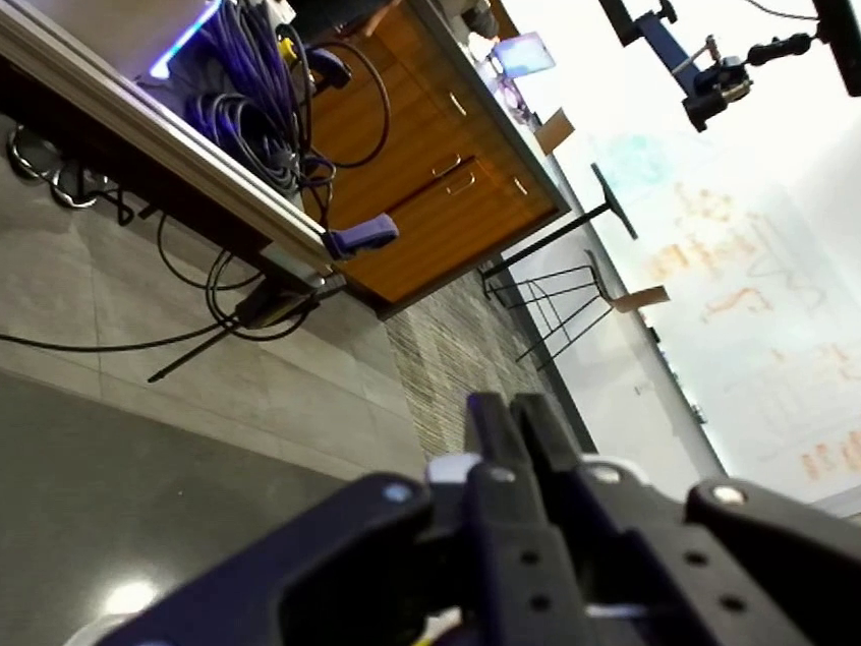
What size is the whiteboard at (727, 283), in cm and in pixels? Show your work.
Real size ≈ 267.1 cm
Edge pixels: (631, 135), (857, 484)
Size in the image = √((857 - 631)² + (484 - 135)²) = 416 px
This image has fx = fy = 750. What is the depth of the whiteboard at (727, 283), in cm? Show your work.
Distance from the camera = focal length × real size / size in the image = 750 × 267.1 / 416 = 481.6 cm
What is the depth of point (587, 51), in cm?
515.1
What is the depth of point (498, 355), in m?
4.673
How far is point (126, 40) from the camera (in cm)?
48.7
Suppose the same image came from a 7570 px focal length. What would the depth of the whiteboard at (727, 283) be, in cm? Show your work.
Distance from the camera = focal length × real size / size in the image = 7570 × 267.1 / 416 = 4860.4 cm
